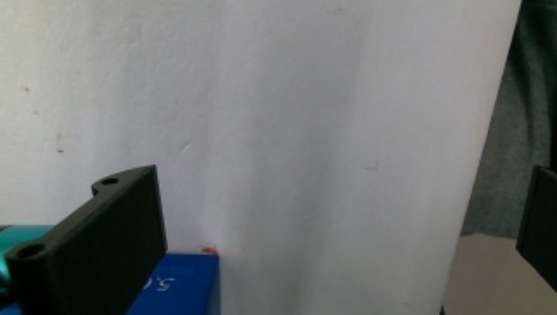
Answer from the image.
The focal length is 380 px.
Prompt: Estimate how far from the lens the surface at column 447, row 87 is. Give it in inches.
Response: 7.5

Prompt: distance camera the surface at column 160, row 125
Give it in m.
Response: 0.196

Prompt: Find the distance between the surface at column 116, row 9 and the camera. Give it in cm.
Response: 17.9

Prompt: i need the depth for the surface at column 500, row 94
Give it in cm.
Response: 31.2

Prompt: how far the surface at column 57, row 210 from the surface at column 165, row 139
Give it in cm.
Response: 7.2

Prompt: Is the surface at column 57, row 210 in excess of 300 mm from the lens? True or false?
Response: False.

